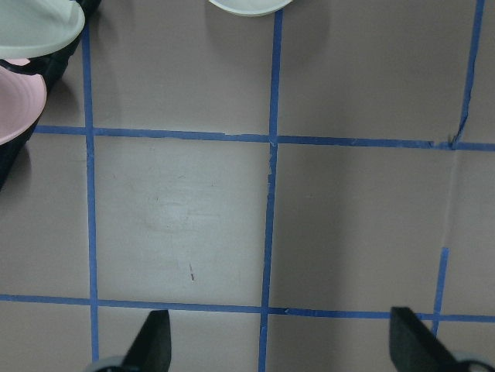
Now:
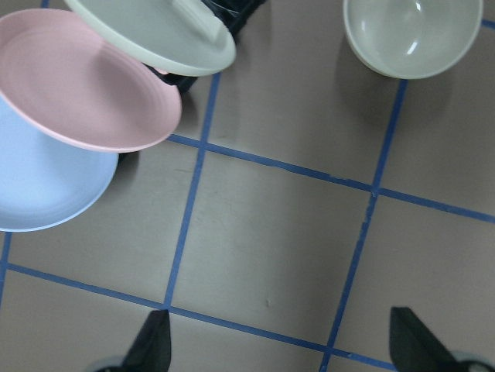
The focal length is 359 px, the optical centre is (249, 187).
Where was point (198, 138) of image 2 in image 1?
[83, 124]
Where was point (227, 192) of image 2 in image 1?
[125, 173]
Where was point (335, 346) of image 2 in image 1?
[270, 305]
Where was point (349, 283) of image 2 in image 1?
[270, 239]
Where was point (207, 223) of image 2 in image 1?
[114, 209]
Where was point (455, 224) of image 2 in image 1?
[362, 158]
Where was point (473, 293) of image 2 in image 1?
[397, 224]
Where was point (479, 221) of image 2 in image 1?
[385, 150]
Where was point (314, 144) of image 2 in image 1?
[201, 106]
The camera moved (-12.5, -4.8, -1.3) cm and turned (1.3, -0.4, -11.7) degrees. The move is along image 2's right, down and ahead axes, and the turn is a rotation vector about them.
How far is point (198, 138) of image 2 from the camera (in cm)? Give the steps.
In image 1: (83, 124)
Lens distortion: small
With the camera's turn undone = (83, 124) rotated by (-1.3, 0.4, 11.7) degrees = (102, 101)
Shift in x = 102 - 198 = -96 px
Pixels from centre = 102 - 249 = -147 px
Depth = (focal length * move right - pixels from centre * move ahead) / shift = (359 * (-12.5) - (-147) * (-1.3)) / (-96) = (-4487.5 - 191.1) / (-96) = -4678.6 / (-96) = 48.7 cm
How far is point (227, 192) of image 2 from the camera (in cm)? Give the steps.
In image 1: (125, 173)
Lens distortion: small
With the camera's turn undone = (125, 173) rotated by (-1.3, 0.4, 11.7) degrees = (133, 157)
Shift in x = 133 - 227 = -94 px
Pixels from centre = 133 - 249 = -116 px
Depth = (focal length * move right - pixels from centre * move ahead) / shift = (359 * (-12.5) - (-116) * (-1.3)) / (-94) = (-4487.5 - 150.8) / (-94) = -4638.3 / (-94) = 49.3 cm
